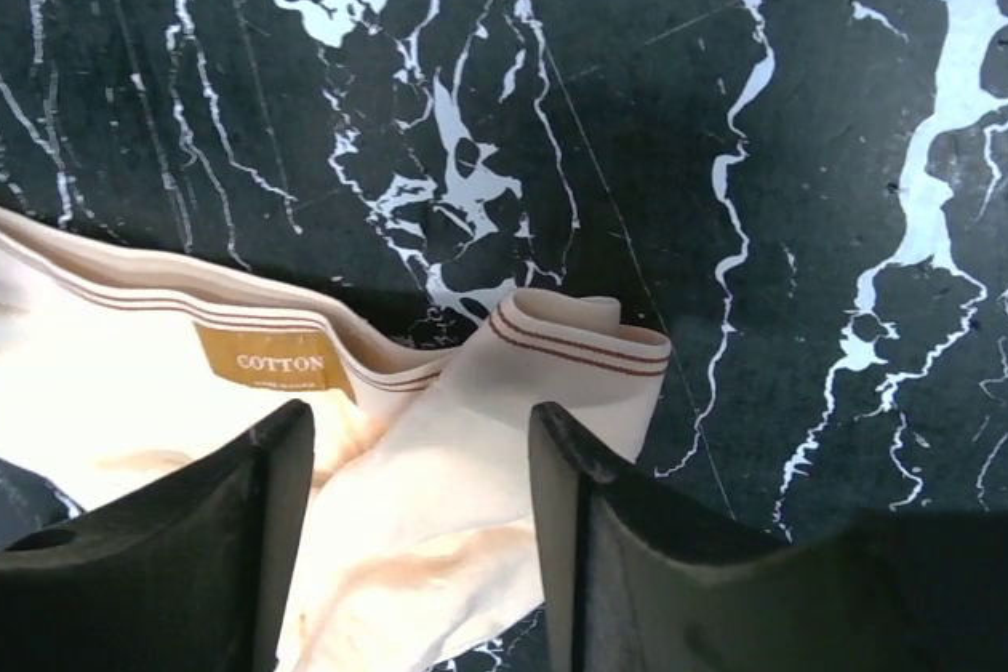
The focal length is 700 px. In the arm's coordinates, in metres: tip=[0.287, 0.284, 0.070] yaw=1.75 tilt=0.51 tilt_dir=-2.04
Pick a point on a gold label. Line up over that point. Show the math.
Gold label: at (280, 360)
Going straight down, the gripper lands at: (473, 340)
Gap right in the image ~ -0.066 m
Gap up in the image ~ -0.028 m
Image right, in the arm's axes = (cos(yaw), sin(yaw)) = (cos(1.75), sin(1.75)) = (-0.178, 0.984)
Image up, in the arm's axes = (-sin(yaw), cos(yaw)) = (-0.984, -0.178)
Move = gap right * image right + gap up * image up = -0.066 * (-0.178, 0.984) + (-0.028) * (-0.984, -0.178) = (0.039, -0.060) m
Goal = tip + move = (0.287, 0.284) + (0.039, -0.060) = (0.326, 0.224) m
Distance to move = sqrt(0.039**2 + (-0.060)**2) = 0.072 m
Lined up before the move (within 0.02 m)? 0.072 >= 0.02, so no
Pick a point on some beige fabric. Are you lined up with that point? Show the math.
Beige fabric: at (416, 580)
Going straight down, the gripper lands at: (473, 340)
Gap right in the image ~ -0.018 m
Gap up in the image ~ -0.098 m
Image right, in the arm's axes = (cos(yaw), sin(yaw)) = (cos(1.75), sin(1.75)) = (-0.178, 0.984)
Image up, in the arm's axes = (-sin(yaw), cos(yaw)) = (-0.984, -0.178)
Move = gap right * image right + gap up * image up = -0.018 * (-0.178, 0.984) + (-0.098) * (-0.984, -0.178) = (0.100, 0.000) m
Goal = tip + move = (0.287, 0.284) + (0.100, 0.000) = (0.387, 0.284) m
Distance to move = sqrt(0.100**2 + 0.000**2) = 0.100 m
Lined up (within 0.02 m)? 0.100 >= 0.02, so no
